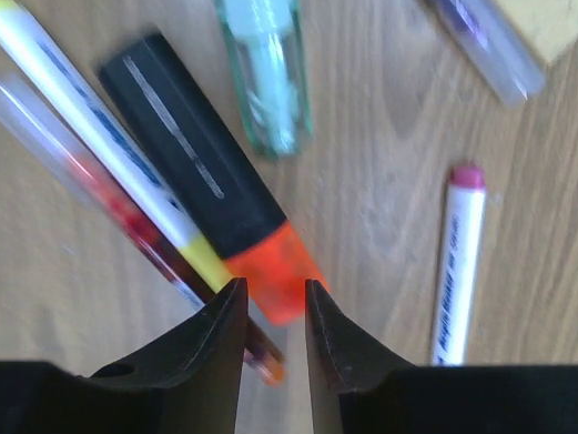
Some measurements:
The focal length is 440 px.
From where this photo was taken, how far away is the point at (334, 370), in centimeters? 7.3 centimeters
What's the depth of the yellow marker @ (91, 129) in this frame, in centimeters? 14.0 centimeters
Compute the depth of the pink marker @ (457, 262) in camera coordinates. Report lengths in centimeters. 16.2 centimeters
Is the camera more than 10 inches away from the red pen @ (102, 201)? no
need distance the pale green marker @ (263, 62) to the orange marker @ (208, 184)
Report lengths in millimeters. 42 millimeters
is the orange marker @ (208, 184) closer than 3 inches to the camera no
